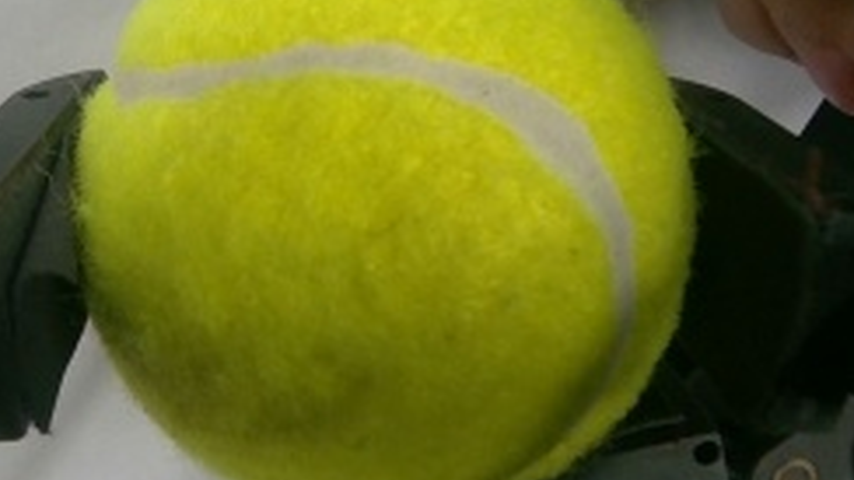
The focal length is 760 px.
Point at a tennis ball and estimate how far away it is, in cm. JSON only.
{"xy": [386, 194], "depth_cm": 5.3}
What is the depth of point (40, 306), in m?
0.073
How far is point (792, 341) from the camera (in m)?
0.069
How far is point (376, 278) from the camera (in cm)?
5.3
